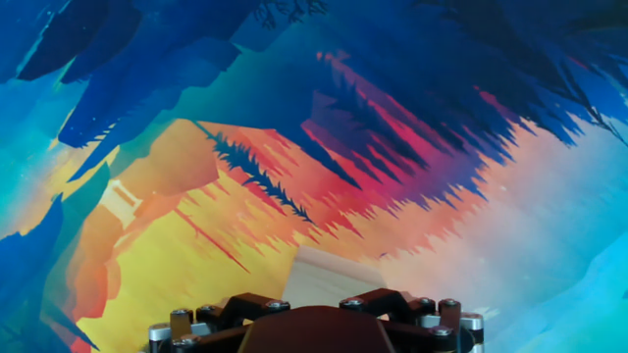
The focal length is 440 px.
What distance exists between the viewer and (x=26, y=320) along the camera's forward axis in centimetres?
32.7

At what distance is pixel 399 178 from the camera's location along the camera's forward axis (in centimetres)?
31.6

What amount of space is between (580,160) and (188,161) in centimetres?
27.7

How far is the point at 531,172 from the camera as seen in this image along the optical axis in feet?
1.027

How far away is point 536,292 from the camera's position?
0.316 meters

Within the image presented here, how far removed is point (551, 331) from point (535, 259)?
5.4 centimetres

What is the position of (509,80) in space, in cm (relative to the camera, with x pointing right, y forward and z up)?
(13.4, 31.2, 7.1)

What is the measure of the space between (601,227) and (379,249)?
0.515ft

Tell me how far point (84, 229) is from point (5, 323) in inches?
3.72

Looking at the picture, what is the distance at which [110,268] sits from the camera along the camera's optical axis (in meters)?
0.324

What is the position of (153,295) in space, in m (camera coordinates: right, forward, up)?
(-0.120, 0.324, -0.082)

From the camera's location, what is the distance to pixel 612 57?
1.016 ft

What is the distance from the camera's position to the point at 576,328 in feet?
1.037

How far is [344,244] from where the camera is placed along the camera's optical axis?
1.048 feet

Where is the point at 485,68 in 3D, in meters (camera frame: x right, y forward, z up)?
(0.117, 0.312, 0.080)

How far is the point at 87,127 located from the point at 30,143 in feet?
0.144

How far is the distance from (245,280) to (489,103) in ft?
0.704

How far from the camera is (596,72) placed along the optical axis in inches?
12.21
